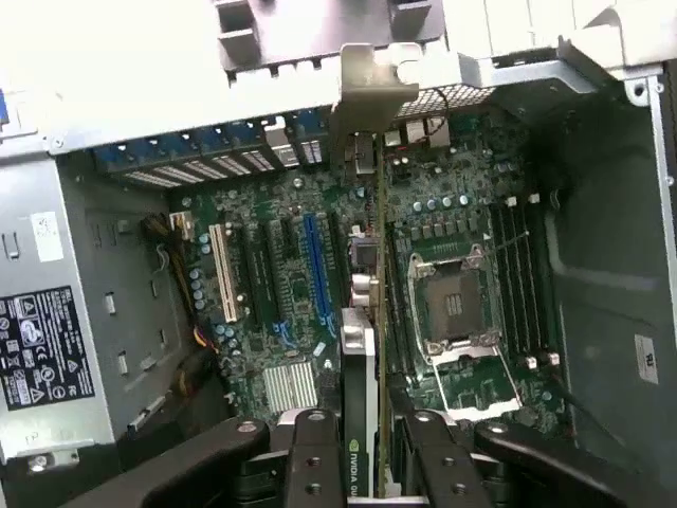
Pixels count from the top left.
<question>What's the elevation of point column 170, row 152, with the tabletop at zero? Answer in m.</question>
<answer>It's 0.122 meters up.</answer>
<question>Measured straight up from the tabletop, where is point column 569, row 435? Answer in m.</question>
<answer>Its height is 0.000 meters.</answer>
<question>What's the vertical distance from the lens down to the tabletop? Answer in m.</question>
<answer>The camera is at 0.383 meters.</answer>
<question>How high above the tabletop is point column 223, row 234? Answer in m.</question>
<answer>Its height is 0.018 meters.</answer>
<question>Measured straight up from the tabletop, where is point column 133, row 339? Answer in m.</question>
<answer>It's 0.106 meters up.</answer>
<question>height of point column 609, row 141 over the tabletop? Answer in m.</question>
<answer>It's 0.119 meters up.</answer>
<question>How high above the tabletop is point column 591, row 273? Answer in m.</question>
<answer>Its height is 0.066 meters.</answer>
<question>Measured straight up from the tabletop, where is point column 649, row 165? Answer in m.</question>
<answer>Its height is 0.153 meters.</answer>
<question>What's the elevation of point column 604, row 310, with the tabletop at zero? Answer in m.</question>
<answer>Its height is 0.076 meters.</answer>
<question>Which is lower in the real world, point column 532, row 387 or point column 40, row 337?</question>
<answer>It's point column 532, row 387.</answer>
